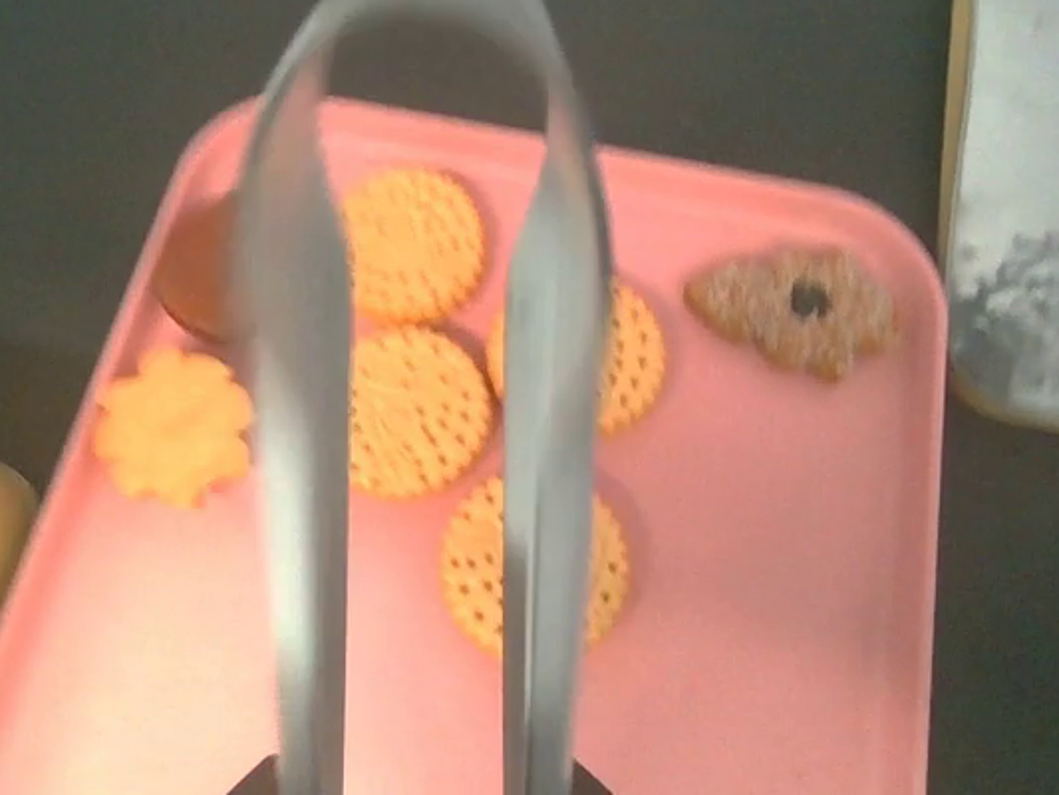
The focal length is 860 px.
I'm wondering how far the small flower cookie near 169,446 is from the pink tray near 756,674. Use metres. ~0.158 meters
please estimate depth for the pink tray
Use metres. About 0.208 meters.
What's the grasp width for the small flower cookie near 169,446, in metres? About 0.040 meters across.
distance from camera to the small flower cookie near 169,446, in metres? 0.228 meters, roughly.
